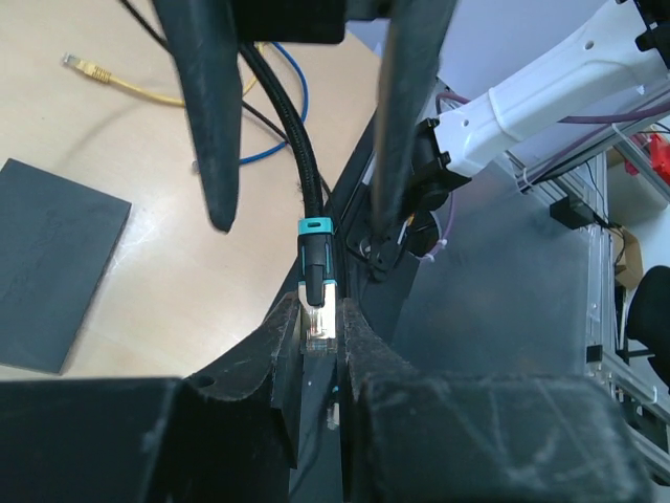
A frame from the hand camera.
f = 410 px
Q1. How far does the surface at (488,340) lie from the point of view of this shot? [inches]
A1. 23.4

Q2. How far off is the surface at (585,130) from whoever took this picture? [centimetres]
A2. 67.6

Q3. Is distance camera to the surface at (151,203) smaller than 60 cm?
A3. Yes.

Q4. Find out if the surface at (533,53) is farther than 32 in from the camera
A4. No.

